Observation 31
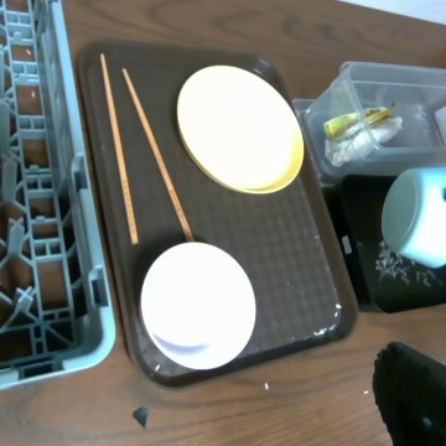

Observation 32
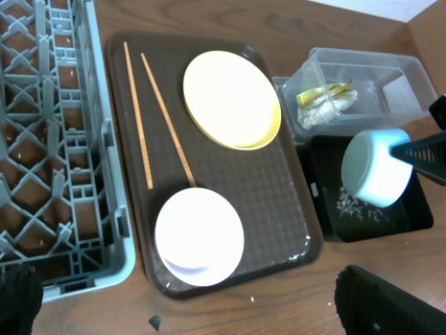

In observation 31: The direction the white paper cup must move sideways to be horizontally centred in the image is left.
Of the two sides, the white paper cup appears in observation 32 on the right.
